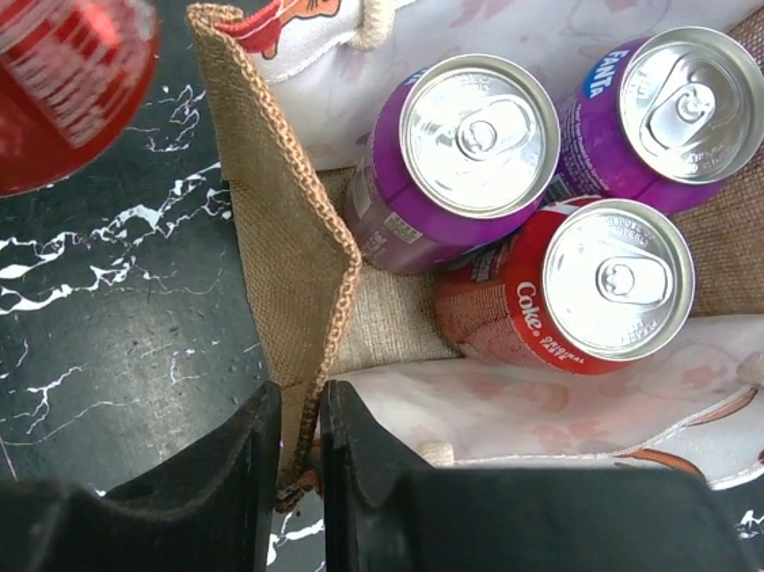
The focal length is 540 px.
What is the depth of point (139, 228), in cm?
27.2
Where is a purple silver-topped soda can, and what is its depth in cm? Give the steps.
Position in the image: (457, 166)
Edges: (410, 77), (484, 243)
Span in pixels = sqrt((484 - 410)^2 + (243 - 77)^2) = 182 px
True span ≈ 6.0 cm
Distance = focal length * true span / span in pixels = 540 * 6.0 / 182 = 17.8 cm
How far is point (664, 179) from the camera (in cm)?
17.7
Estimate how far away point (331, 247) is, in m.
0.143
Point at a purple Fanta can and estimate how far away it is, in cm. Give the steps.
Position in the image: (662, 121)
Edges: (650, 204), (671, 31)
Span in pixels = sqrt((671 - 650)^2 + (204 - 31)^2) = 174 px
True span ≈ 5.8 cm
Distance = focal length * true span / span in pixels = 540 * 5.8 / 174 = 18.0 cm
